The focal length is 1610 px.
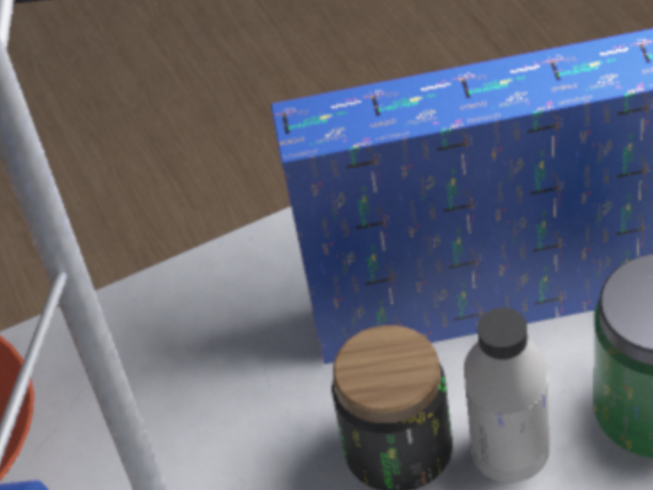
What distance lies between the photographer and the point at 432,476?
3.425 ft

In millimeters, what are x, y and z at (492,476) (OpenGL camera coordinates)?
(108, -150, -1047)

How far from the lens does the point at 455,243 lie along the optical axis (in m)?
1.051

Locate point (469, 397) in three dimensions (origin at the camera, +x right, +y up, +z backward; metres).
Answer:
(0.089, -0.094, -0.998)

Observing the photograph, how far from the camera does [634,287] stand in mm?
991

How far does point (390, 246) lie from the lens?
1043mm

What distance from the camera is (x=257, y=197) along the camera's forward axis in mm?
2217

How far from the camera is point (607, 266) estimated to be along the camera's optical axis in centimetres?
109.2

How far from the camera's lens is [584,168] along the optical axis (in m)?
1.016

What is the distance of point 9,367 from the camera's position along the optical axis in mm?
1118

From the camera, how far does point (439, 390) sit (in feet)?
3.300

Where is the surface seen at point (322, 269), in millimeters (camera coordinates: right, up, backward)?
(-2, -16, -1050)
